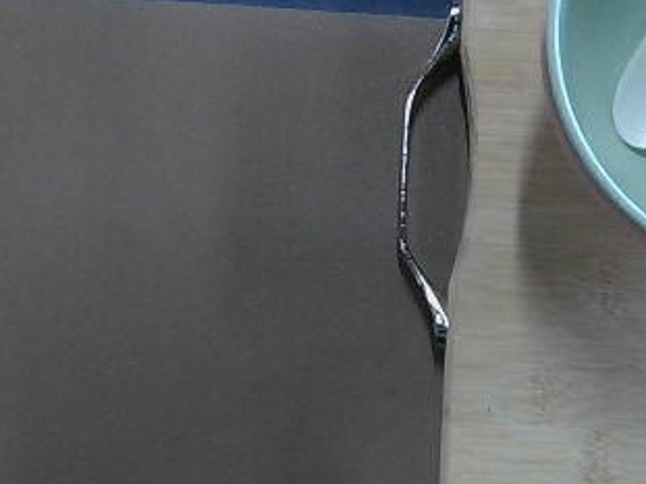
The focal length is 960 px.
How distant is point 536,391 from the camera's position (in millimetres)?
314

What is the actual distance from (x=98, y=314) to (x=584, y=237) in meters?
0.170

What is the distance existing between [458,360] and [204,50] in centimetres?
14.1

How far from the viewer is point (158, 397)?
340 mm

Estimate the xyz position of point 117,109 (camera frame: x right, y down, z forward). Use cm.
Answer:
(-7.2, -4.7, 35.0)

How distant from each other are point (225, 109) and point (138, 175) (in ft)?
0.126

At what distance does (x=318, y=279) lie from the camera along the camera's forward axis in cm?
33.7

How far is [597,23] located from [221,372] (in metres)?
0.170

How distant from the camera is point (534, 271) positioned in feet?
1.040

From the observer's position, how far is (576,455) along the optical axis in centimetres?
31.1

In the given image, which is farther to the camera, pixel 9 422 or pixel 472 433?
pixel 9 422

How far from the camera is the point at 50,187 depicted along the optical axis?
0.350 meters

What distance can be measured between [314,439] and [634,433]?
109 mm

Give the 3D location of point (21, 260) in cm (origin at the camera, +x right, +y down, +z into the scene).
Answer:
(-10.4, 0.7, 34.9)

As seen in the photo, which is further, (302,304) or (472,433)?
(302,304)

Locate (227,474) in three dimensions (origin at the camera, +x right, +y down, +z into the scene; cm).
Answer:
(-3.3, 8.1, 33.5)

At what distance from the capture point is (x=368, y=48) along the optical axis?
1.119ft

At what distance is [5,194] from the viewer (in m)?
0.352

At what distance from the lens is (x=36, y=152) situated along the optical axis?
35.2 centimetres

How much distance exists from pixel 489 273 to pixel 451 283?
13mm
